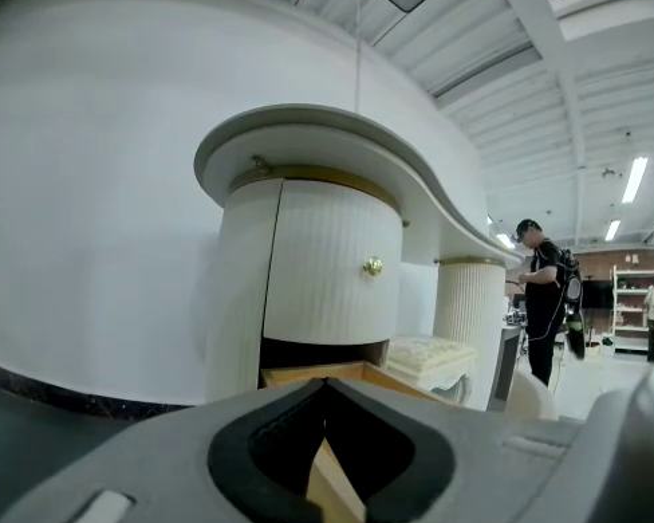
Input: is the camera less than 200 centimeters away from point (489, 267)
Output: Yep.
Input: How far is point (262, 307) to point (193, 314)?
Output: 504 millimeters.
